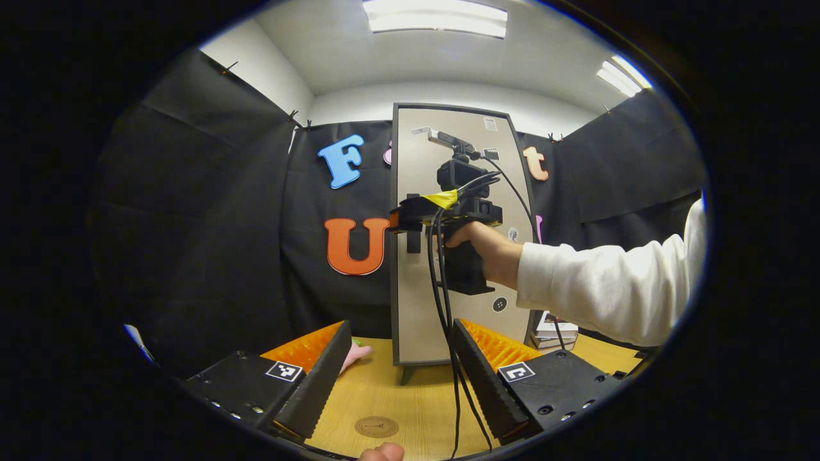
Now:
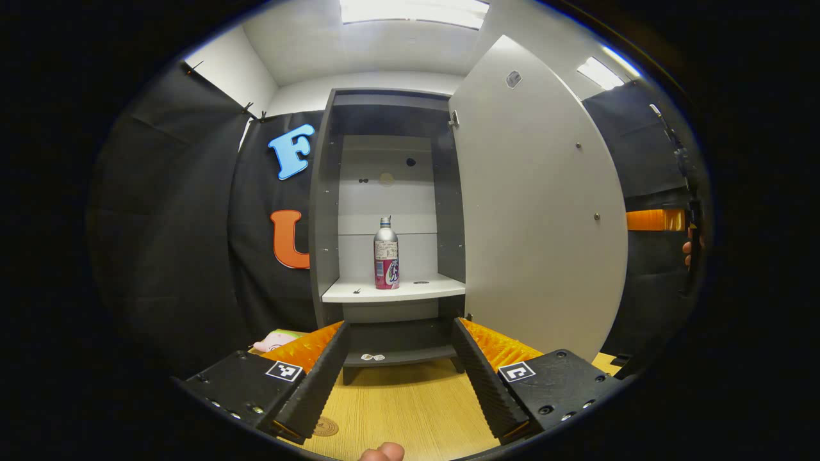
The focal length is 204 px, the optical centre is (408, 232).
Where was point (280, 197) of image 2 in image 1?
[334, 206]
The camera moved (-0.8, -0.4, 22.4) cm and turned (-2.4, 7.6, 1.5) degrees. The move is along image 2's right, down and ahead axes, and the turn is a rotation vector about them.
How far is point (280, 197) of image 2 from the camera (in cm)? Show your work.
Match in image 1: (334, 206)
Lens distortion: too large to triangulate
Depth by eye ≈ 80.1 cm
